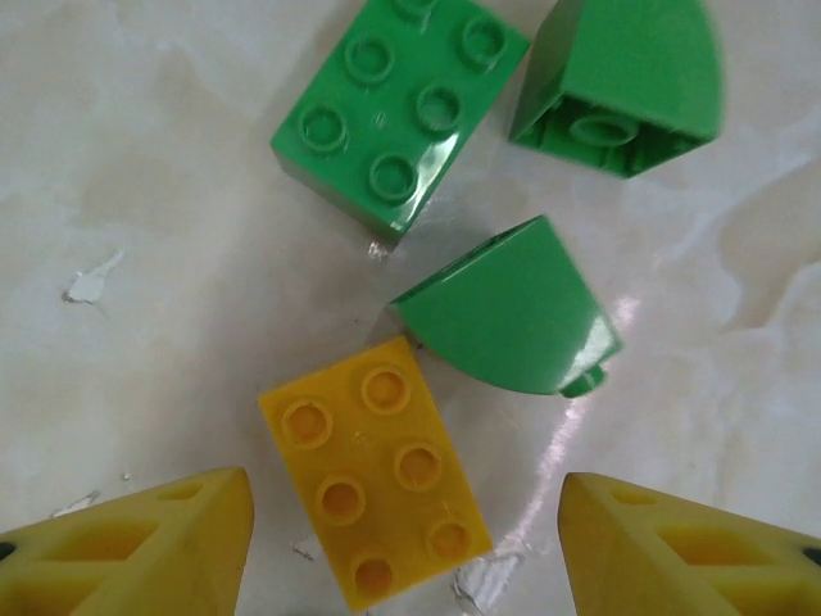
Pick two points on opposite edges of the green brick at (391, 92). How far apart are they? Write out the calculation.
Real size ≈ 3.1 cm
Endpoints: (333, 52), (463, 143)
Size in pixels = √((463 - 333)² + (143 - 52)²) = 159 px
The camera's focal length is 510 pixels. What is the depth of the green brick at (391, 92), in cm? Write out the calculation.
Distance from the camera = focal length × real size / size in pixels = 510 × 3.1 / 159 = 9.9 cm
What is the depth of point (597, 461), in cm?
12.3
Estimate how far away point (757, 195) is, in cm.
12.6
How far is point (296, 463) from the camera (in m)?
0.097
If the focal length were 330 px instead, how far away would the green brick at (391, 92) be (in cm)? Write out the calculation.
Distance from the camera = focal length × real size / size in pixels = 330 × 3.1 / 159 = 6.4 cm
